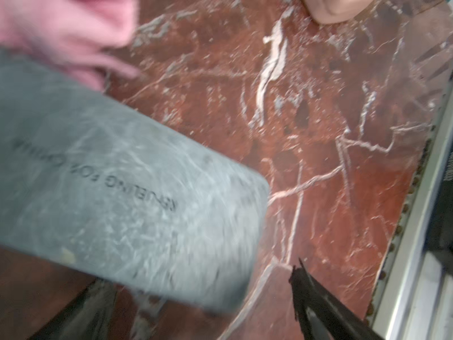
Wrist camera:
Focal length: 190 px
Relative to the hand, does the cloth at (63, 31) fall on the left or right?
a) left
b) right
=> a)
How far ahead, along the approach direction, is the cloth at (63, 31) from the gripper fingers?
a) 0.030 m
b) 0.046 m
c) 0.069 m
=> a)
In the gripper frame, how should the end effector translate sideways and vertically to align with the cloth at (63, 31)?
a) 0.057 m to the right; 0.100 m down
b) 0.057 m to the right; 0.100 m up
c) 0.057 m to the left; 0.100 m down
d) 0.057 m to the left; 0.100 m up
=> d)
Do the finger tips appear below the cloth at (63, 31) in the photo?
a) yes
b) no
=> a)
